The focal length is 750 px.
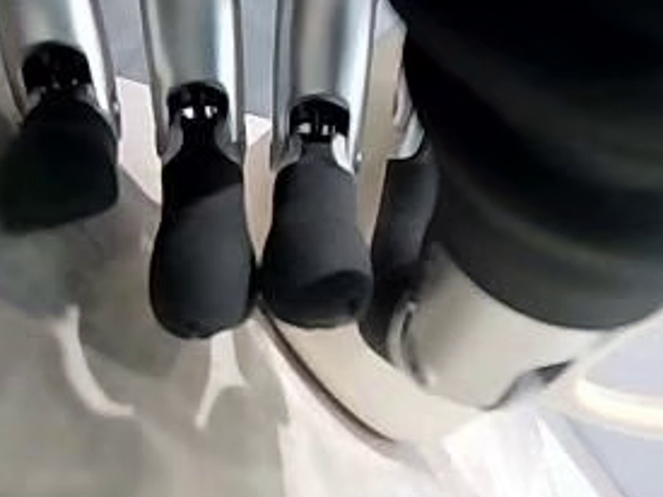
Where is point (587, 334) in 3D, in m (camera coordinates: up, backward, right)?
(-0.012, -0.107, 0.035)

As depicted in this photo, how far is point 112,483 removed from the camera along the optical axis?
102mm

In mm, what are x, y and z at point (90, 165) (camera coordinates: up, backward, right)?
(14, -123, -40)

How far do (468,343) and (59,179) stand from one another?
0.070 m

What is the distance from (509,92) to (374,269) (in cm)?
6.5

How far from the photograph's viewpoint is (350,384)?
0.171 metres

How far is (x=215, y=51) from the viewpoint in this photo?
0.457ft

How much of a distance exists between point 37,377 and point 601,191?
0.075 m

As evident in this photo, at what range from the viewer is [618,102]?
6.4 centimetres

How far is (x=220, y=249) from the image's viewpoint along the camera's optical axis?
0.131 meters

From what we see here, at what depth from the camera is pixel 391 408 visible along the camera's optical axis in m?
0.177

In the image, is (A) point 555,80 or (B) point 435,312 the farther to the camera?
(B) point 435,312

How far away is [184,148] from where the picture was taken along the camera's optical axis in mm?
143

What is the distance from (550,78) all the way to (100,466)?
0.249 feet

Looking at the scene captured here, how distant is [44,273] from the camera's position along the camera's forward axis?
117 millimetres

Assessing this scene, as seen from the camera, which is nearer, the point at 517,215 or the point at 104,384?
the point at 517,215

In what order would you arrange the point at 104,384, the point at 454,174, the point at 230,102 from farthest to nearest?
the point at 230,102
the point at 104,384
the point at 454,174

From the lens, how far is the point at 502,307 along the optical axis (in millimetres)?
102

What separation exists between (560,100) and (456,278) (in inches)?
1.64

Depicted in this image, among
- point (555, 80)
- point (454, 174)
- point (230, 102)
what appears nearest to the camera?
point (555, 80)

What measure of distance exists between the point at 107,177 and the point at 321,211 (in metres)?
0.038

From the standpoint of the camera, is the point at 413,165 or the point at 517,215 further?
the point at 413,165

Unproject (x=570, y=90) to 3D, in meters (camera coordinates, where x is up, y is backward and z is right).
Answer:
(0.013, -0.066, 0.020)
